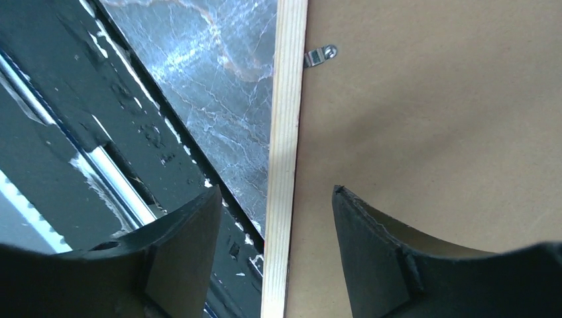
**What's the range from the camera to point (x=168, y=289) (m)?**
Depth: 0.080m.

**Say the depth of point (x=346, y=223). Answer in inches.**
4.8in from the camera.

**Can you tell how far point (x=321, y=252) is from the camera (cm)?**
The camera is 19.2cm from point (x=321, y=252).

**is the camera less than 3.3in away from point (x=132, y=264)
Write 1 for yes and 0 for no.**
1

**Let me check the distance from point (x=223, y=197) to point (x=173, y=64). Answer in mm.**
That's roughly 89mm.

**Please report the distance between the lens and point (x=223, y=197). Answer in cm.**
The camera is 19.2cm from point (x=223, y=197).

